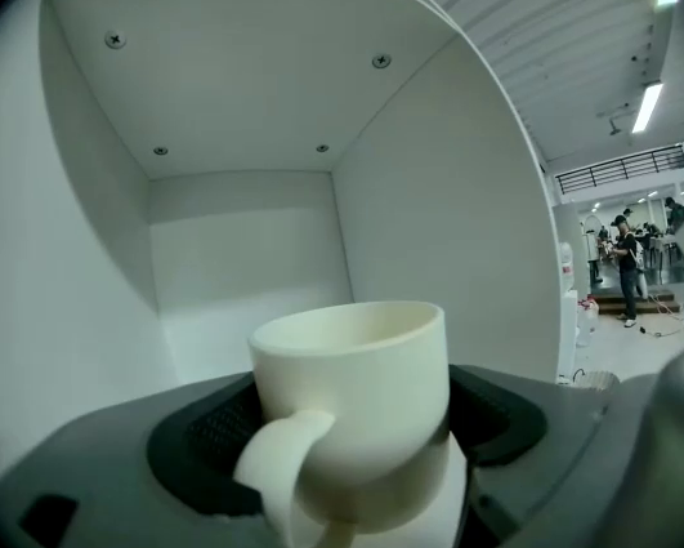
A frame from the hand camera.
Which has the larger distance to the camera, pixel (402, 155) or pixel (380, 205)? Tell me briefly. -> pixel (380, 205)
Pixel (365, 187) is how far from the camera? Tell me briefly. -> It's roughly 214 millimeters from the lens.
I need the actual distance from pixel (335, 240) to pixel (318, 196), not the on-screen one. Tell me briefly. -> It comes to 70 millimeters.
